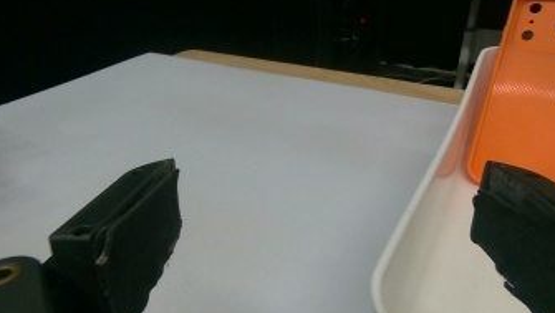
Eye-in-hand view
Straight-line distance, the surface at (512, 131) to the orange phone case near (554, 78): 5cm.
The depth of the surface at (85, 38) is 115cm.
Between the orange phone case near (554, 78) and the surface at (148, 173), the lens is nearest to the surface at (148, 173).
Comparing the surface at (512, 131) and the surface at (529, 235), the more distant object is the surface at (512, 131).
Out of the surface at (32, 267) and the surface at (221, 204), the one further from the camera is the surface at (221, 204).
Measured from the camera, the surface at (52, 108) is 48cm away.
